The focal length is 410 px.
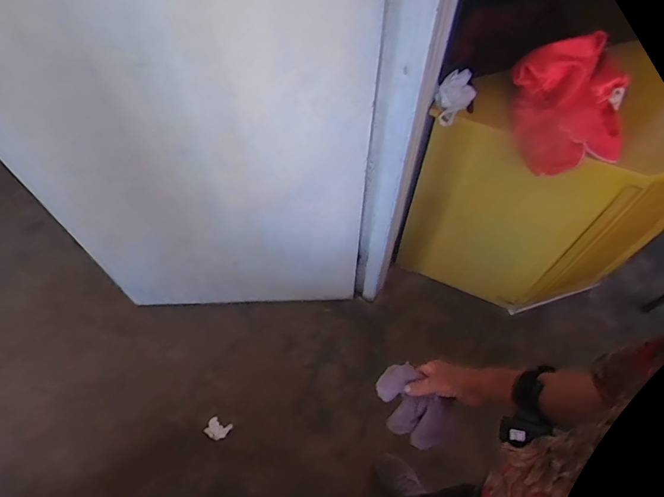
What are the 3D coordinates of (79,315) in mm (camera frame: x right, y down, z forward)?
(-920, 244, 1489)

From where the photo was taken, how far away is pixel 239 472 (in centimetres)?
119.4

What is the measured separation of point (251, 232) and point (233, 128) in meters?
0.393

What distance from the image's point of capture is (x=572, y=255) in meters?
1.191

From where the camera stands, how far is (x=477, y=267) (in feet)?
4.579

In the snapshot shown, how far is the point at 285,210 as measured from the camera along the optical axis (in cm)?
109.2

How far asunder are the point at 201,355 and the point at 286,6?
1.160m

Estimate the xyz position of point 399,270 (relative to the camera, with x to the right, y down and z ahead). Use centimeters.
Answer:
(24.9, 8.0, 150.5)

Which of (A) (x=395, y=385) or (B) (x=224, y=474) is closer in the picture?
(A) (x=395, y=385)

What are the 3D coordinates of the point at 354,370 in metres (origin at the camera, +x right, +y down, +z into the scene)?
(0.075, 0.411, 1.372)

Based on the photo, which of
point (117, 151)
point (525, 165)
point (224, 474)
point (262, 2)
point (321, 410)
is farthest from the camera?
point (321, 410)

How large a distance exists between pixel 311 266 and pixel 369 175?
45.9 centimetres

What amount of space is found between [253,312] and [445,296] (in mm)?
715

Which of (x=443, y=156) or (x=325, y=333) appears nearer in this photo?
(x=443, y=156)

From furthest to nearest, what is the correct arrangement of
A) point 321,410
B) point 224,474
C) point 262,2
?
point 321,410, point 224,474, point 262,2

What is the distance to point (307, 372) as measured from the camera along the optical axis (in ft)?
4.472

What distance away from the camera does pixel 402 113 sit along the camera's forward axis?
823 millimetres

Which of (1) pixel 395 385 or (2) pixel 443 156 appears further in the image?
(2) pixel 443 156

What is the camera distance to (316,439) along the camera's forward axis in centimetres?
125.0

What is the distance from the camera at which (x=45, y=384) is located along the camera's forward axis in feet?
4.458

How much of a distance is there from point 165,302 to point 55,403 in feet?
1.496

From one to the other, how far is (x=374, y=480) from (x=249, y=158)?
955 millimetres

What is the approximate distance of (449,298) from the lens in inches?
60.49
